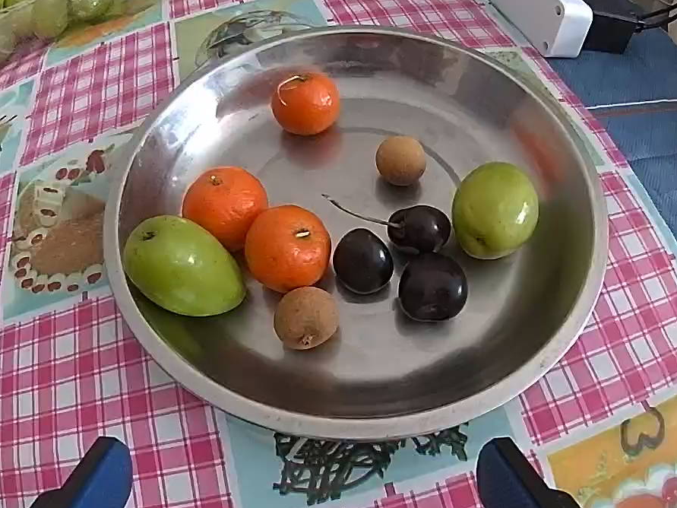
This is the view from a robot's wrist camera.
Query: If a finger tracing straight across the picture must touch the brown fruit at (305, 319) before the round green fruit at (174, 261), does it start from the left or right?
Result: right
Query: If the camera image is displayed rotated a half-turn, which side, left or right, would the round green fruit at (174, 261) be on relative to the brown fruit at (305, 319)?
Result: right
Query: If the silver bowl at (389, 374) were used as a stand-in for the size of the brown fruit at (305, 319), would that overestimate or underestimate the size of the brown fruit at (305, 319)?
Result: overestimate
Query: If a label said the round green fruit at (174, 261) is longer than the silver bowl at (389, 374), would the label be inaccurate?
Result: yes
